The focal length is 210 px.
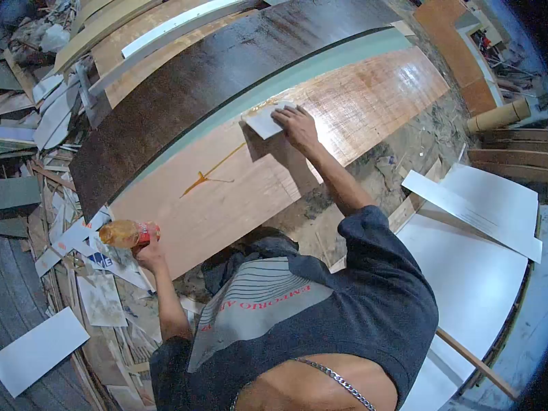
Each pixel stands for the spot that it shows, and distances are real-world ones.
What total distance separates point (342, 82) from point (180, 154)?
1.913 feet

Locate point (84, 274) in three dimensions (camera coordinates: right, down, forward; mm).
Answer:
(-1462, 547, 1082)

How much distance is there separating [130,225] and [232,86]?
0.498 metres

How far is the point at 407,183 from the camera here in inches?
59.56

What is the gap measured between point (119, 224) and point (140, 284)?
117.4cm

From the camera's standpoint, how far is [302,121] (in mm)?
470

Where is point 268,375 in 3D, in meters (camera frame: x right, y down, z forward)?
(-0.001, 0.166, 0.157)

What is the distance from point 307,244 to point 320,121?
38.86 inches

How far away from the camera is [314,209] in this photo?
149.8cm

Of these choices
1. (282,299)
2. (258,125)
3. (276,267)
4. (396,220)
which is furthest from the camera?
(396,220)

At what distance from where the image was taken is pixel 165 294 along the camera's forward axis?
42.4cm

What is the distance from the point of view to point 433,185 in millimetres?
1533

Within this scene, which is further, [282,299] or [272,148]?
[272,148]

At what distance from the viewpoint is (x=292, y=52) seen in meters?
0.600

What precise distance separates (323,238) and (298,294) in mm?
1205

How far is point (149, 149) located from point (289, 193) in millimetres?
436

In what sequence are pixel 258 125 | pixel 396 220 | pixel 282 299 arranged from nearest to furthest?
1. pixel 282 299
2. pixel 258 125
3. pixel 396 220

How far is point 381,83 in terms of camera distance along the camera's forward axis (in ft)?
2.054

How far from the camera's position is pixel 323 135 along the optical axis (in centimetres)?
58.3

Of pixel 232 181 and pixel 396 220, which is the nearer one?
pixel 232 181

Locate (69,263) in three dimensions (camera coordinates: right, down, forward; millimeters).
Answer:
(-1654, 477, 1054)

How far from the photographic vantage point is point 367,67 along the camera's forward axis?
0.634m
